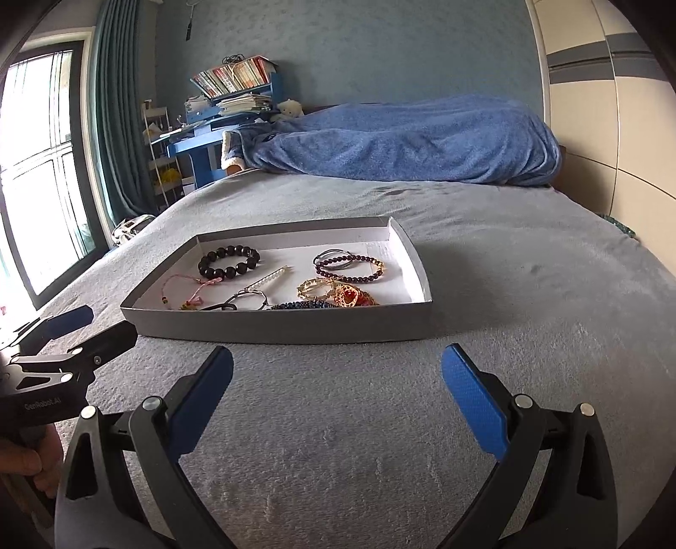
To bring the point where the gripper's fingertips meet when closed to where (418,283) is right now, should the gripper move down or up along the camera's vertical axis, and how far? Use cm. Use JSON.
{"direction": "up", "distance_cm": 3.1}

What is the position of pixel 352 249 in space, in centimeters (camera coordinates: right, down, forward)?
(2.3, -3.6, 33.5)

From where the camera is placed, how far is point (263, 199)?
25.19 inches

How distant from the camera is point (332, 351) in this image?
0.192 meters

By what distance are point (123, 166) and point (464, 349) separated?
2.216 m

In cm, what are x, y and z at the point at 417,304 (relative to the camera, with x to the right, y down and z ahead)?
(5.7, 1.9, 17.4)

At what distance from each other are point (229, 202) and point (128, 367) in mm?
578

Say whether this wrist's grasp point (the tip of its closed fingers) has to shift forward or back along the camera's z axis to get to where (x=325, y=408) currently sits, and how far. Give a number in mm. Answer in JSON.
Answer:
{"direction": "forward", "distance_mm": 20}

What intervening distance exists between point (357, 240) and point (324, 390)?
0.746 feet

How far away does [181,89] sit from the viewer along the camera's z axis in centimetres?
145.6

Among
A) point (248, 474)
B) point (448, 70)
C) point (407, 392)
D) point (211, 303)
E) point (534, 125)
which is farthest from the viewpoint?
point (448, 70)

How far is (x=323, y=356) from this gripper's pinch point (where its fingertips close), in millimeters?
65

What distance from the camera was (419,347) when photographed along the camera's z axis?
18.7 cm

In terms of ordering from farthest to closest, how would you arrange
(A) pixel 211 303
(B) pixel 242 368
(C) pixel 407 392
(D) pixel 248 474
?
(A) pixel 211 303, (B) pixel 242 368, (C) pixel 407 392, (D) pixel 248 474

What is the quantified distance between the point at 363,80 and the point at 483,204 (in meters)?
1.413

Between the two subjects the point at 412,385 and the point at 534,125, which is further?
the point at 534,125

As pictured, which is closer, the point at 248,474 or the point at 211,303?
the point at 248,474

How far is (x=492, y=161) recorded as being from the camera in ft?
2.287

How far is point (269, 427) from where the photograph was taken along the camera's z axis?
13.8cm

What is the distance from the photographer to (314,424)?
13.9cm

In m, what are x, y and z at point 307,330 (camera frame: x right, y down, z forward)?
(-0.020, 0.039, 0.189)

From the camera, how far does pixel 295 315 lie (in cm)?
18.1

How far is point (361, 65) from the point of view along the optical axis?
129.8 cm

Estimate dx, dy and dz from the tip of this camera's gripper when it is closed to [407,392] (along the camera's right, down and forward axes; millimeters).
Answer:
(47, 39, 24)

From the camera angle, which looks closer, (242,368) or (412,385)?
(412,385)

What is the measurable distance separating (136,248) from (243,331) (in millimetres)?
414

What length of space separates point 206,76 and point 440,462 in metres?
2.132
